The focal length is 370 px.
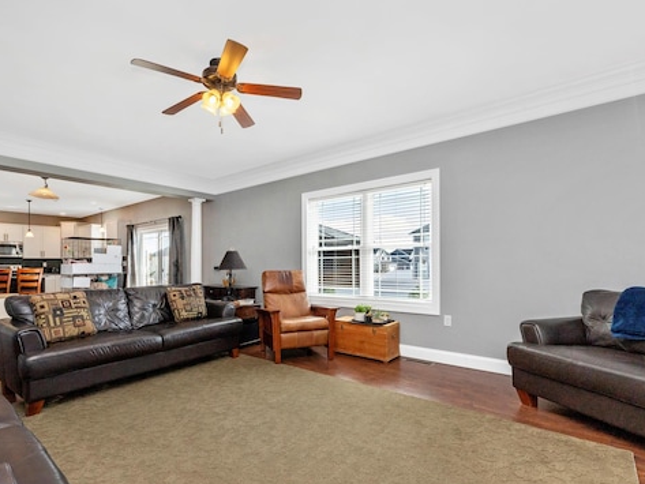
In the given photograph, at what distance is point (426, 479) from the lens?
75.2 inches

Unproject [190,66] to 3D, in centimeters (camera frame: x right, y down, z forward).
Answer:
(-102, -134, 280)

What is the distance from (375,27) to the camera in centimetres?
250

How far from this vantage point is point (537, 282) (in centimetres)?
365

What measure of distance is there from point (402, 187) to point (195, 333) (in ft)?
9.53

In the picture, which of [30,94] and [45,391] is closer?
[45,391]

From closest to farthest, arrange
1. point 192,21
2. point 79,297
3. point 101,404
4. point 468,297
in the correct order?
point 192,21 < point 101,404 < point 79,297 < point 468,297

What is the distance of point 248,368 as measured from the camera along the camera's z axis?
3.76 metres

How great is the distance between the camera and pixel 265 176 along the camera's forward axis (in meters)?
5.77

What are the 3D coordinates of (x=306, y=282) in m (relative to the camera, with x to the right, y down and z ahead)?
(-0.26, 0.59, 5.23)

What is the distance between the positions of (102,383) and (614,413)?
12.4 feet

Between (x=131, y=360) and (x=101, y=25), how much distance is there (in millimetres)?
2628

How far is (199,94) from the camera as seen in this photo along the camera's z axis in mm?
2606

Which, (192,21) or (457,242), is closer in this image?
(192,21)

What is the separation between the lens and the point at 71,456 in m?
1.96

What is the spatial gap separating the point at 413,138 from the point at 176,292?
10.7 feet

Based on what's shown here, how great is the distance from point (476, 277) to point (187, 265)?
197 inches

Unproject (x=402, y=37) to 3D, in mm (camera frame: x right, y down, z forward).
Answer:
(524, -1371, 2629)

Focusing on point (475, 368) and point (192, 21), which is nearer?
point (192, 21)

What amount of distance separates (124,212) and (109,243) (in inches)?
42.1

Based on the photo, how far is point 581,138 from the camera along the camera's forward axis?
11.5 feet

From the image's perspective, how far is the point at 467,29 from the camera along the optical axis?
2.59 m

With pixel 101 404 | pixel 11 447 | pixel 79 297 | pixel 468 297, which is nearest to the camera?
pixel 11 447
